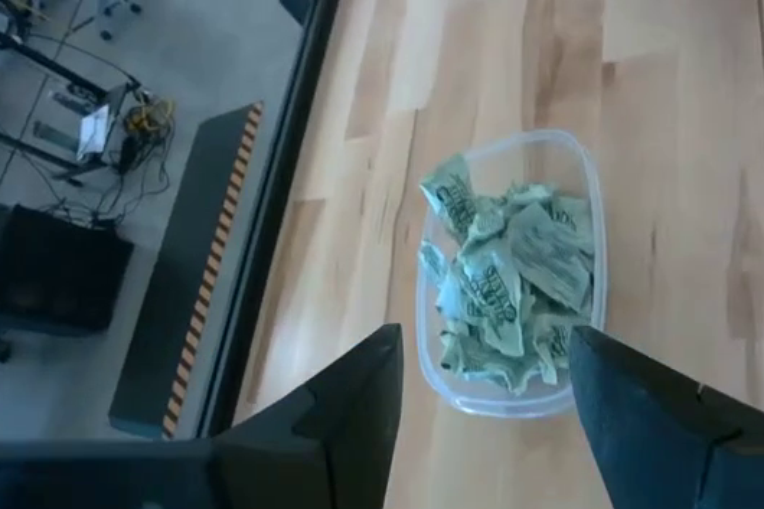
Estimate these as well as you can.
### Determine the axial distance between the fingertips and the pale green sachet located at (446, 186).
about 164 millimetres

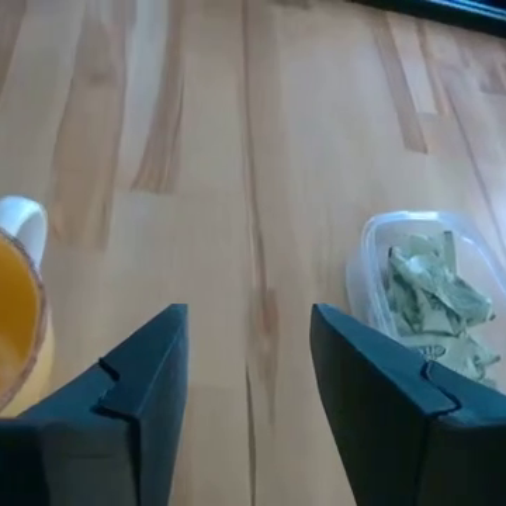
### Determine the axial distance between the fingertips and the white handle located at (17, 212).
about 93 millimetres

